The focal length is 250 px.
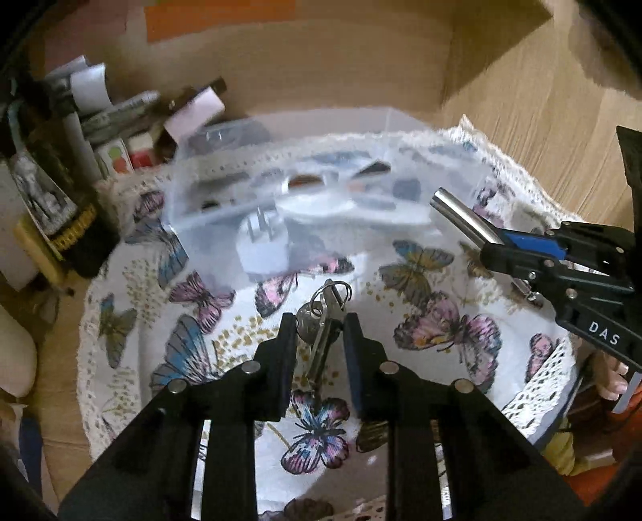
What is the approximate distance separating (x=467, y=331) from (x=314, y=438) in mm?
129

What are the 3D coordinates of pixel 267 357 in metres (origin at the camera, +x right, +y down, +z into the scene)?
(-0.021, 0.037, 0.087)

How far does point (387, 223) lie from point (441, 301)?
0.07 m

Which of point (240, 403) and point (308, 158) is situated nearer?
point (240, 403)

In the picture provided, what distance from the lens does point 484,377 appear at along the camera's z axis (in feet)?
0.43

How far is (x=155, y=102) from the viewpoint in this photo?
172 mm

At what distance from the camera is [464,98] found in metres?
0.34

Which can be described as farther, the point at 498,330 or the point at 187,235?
the point at 498,330

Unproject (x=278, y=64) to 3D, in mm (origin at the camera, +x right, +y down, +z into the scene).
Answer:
(-61, -280, 269)

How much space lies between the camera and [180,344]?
13.9cm

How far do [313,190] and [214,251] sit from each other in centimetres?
6.8

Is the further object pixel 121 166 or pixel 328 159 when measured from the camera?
pixel 328 159

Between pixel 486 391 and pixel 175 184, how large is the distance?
252mm

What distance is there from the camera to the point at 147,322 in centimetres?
14.6

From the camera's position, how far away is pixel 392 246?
0.21 meters

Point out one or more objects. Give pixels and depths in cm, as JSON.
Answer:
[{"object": "tube", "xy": [462, 221], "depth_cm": 14.2}, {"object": "box", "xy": [321, 192], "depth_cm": 13.6}, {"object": "butterfly cloth", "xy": [441, 333], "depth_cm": 15.4}]

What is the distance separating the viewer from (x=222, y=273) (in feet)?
0.50

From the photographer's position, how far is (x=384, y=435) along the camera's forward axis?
110mm
